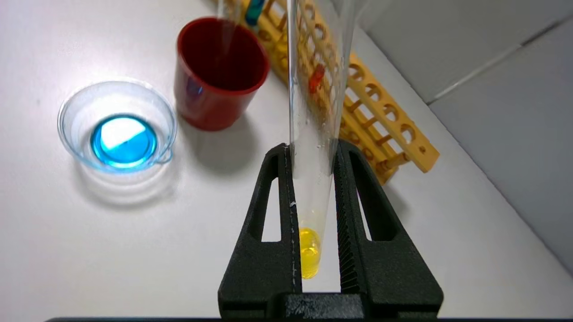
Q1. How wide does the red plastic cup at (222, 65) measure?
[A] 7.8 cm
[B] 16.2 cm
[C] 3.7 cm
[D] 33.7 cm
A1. A

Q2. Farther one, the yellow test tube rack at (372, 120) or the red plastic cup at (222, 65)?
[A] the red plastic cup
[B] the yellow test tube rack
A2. B

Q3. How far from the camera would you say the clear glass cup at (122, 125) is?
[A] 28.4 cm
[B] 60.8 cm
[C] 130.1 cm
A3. A

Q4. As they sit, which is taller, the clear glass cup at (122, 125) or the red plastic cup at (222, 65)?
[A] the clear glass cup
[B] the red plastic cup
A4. B

